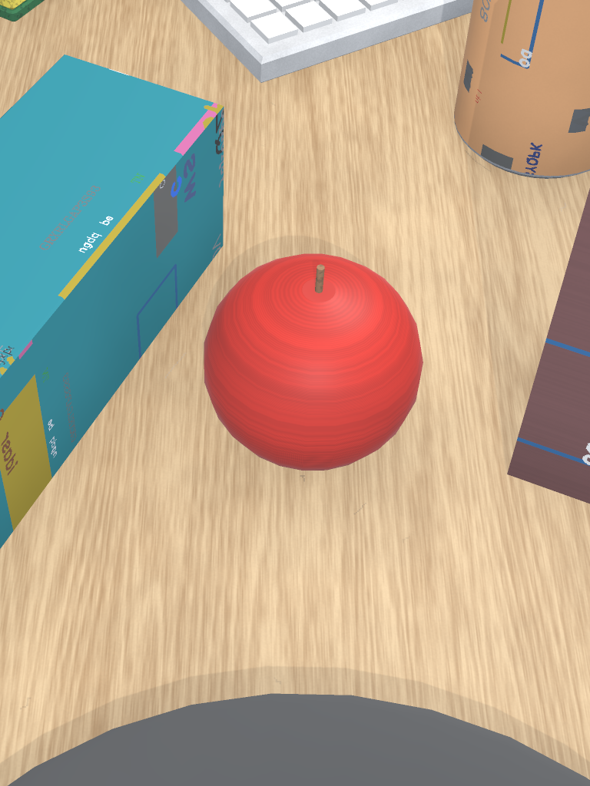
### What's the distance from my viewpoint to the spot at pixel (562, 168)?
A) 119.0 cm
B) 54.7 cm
B) 54.7 cm

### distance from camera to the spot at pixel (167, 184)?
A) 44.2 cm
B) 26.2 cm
A) 44.2 cm

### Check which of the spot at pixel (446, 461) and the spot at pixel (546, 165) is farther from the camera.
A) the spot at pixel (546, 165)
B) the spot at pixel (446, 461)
A) the spot at pixel (546, 165)

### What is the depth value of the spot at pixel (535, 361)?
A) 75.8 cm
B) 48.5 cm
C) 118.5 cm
B) 48.5 cm

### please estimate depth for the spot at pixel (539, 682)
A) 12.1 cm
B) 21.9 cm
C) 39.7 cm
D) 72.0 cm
C) 39.7 cm

